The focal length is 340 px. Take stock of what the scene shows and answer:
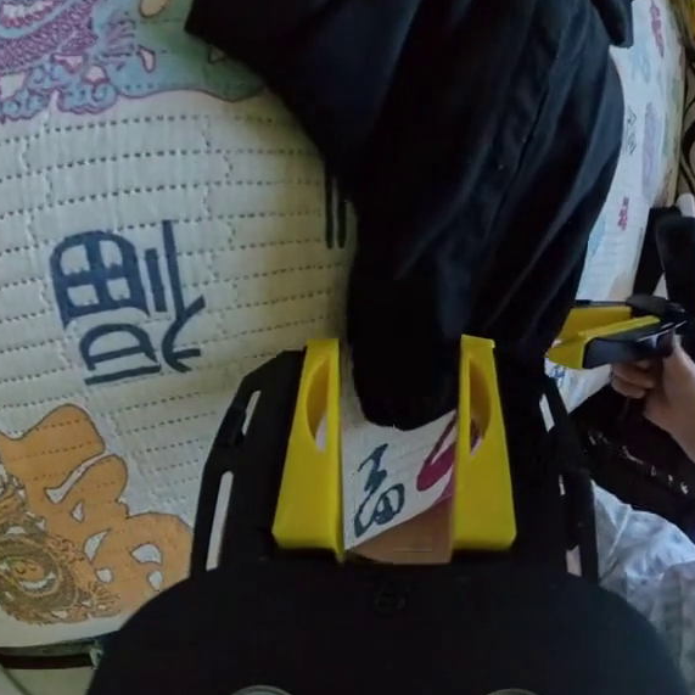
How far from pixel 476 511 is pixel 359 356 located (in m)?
0.076

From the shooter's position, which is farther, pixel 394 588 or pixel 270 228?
pixel 270 228

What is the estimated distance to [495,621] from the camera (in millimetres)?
41

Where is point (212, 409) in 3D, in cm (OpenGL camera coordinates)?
(-4.8, -2.2, -11.6)

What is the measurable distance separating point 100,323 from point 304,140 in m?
0.081

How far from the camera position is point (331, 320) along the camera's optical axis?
128 mm

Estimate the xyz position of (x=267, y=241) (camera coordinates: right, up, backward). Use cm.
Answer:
(-2.5, 3.2, -10.2)

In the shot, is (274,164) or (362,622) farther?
(274,164)

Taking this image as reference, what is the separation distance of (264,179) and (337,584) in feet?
0.334

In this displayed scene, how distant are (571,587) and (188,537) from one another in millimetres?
144

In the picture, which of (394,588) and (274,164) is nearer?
(394,588)

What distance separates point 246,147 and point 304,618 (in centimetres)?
11.0

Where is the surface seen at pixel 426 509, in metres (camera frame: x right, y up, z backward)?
(0.056, -0.121, -0.235)

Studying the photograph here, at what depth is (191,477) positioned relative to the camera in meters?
0.121

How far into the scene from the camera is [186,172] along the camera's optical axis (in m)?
0.082

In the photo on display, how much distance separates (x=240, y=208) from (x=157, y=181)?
0.025 meters

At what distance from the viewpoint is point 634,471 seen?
493 mm

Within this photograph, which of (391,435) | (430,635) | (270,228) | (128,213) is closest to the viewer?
(430,635)

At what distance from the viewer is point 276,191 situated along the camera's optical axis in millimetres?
97

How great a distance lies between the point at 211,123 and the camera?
0.078 m

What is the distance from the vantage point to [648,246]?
38.0 centimetres

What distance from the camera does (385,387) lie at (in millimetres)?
133

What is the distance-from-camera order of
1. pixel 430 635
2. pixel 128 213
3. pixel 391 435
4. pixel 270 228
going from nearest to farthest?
1. pixel 430 635
2. pixel 128 213
3. pixel 270 228
4. pixel 391 435
